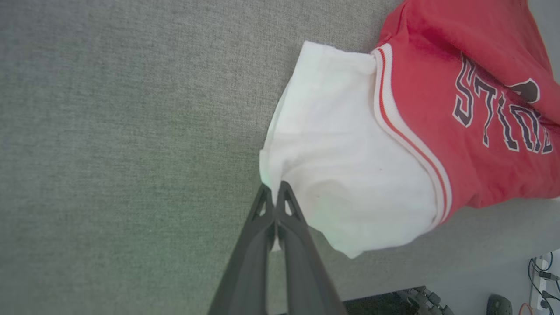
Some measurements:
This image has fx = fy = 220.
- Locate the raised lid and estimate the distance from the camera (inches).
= not in view
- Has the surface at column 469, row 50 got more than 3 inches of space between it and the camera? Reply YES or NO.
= YES
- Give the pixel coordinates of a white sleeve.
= column 341, row 158
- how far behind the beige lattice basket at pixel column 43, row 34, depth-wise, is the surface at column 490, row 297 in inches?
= no beige lattice basket in this image
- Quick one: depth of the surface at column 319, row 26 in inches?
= 5.2
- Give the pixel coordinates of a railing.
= not visible
